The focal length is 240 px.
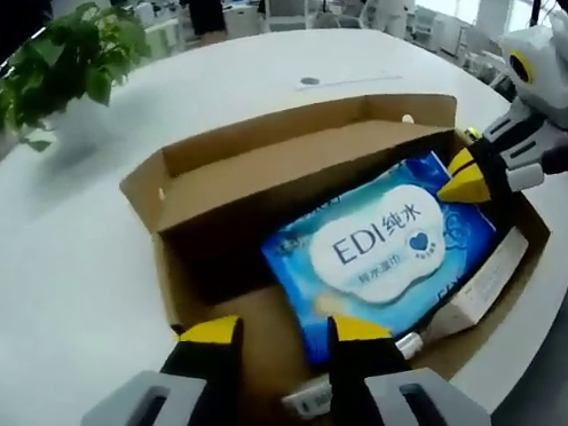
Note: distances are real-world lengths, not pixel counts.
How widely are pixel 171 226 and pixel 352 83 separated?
1.551 feet

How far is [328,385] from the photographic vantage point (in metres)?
0.13

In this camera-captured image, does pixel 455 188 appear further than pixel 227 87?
No

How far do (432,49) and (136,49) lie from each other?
5.11 meters

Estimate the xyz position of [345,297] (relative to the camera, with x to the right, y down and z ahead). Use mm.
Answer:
(41, 56, 151)

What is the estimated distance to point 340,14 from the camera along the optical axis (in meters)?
2.35

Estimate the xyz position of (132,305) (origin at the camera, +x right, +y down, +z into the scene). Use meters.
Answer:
(-0.152, 0.092, 0.194)

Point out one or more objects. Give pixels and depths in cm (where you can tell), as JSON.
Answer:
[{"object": "white slim carton", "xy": [483, 288], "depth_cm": 12.5}, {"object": "brown shoe box", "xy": [289, 162], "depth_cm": 20.2}, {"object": "white round table", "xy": [60, 270]}, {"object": "blue wipes pack", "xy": [386, 247], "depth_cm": 16.0}]

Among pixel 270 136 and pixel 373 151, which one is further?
pixel 270 136

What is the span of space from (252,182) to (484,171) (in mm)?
180

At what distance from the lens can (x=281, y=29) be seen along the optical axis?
80.63 inches

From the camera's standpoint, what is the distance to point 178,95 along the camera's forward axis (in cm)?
46.1

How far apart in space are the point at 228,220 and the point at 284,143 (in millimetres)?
157

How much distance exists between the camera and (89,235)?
246 mm

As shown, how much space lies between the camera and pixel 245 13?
6.723 feet

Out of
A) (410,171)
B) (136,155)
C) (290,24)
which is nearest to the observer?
(410,171)

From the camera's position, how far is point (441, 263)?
14.9 cm

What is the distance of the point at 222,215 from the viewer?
0.16 m
